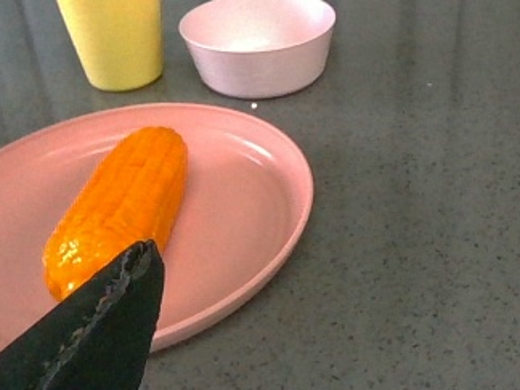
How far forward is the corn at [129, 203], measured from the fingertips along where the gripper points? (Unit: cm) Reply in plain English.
The approach-axis offset between the TCP and the corn at [129, 203] is 16.2 centimeters.
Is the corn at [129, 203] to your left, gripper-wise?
yes
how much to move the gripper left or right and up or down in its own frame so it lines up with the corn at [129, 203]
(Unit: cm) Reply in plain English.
To line the gripper up with the corn at [129, 203] in its own frame, it should move 11.2 centimeters left and 11.8 centimeters down.
